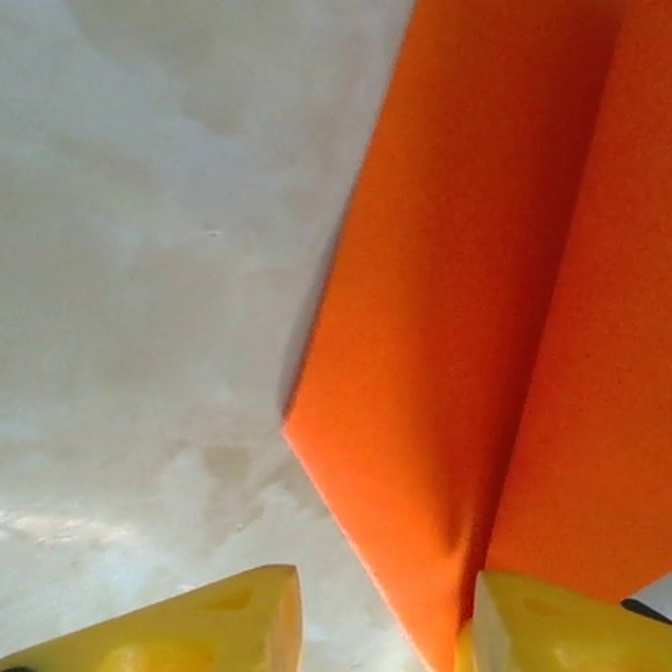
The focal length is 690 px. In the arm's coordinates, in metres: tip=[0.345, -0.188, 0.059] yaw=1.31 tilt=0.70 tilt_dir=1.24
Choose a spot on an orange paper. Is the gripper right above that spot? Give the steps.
Orange paper: pixel (438, 349)
Spot straight below the gripper: (230, 449)
Gap right in the image ≈ 0.045 m
Gap up in the image ≈ 0.008 m
Image right, in the arm's axes = (cos(yaw), sin(yaw)) = (cos(1.31), sin(1.31)) = (0.258, 0.966)
Image up, in the arm's axes = (-sin(yaw), cos(yaw)) = (-0.966, 0.258)
Move = gap right × image right + gap up × image up = 0.045 × (0.258, 0.966) + 0.008 × (-0.966, 0.258) = (0.004, 0.046) m
New position = tip + move = (0.345, -0.188) + (0.004, 0.046) = (0.349, -0.142) m
Length of the move = √(0.004² + 0.046²) = 0.046 m
Lined up (within 0.02 m)? 0.046 ≥ 0.02, so no
